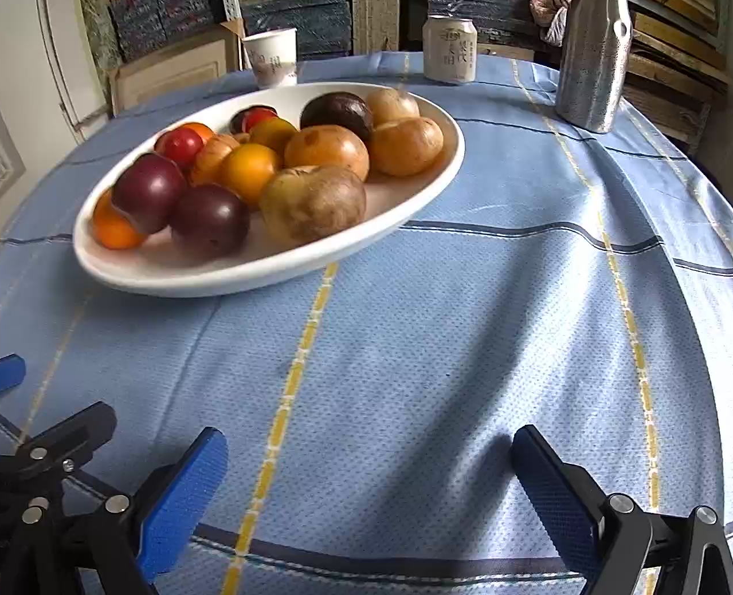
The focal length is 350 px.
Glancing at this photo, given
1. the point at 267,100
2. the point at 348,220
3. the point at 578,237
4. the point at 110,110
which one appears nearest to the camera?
the point at 348,220

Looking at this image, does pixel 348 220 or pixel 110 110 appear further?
pixel 110 110

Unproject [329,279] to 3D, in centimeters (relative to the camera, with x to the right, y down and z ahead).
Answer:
(-1.7, -0.8, 16.5)

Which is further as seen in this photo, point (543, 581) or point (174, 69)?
point (174, 69)

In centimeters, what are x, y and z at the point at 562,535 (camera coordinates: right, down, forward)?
(5.0, 5.9, 6.4)

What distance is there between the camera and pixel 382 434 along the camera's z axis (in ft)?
0.38

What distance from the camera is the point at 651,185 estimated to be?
0.716ft

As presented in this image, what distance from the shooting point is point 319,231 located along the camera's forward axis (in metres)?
0.14

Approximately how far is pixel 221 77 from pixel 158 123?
0.559ft

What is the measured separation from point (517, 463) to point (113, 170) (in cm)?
31.4

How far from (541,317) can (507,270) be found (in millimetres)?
32

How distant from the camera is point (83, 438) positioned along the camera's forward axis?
9.6cm

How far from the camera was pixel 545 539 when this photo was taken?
0.271 ft

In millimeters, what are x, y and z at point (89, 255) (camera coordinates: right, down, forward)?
(-147, -27, 145)

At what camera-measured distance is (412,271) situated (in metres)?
0.16

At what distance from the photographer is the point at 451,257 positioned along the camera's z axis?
0.555 ft

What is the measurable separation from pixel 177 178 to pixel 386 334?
0.411 feet

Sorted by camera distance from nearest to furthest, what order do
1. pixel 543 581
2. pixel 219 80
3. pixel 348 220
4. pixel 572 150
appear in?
pixel 543 581 → pixel 348 220 → pixel 572 150 → pixel 219 80

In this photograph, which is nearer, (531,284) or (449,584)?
(449,584)

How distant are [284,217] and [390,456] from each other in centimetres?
9.8

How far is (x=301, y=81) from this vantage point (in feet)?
1.38

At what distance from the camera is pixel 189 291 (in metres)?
0.13

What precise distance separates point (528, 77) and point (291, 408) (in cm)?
52.5
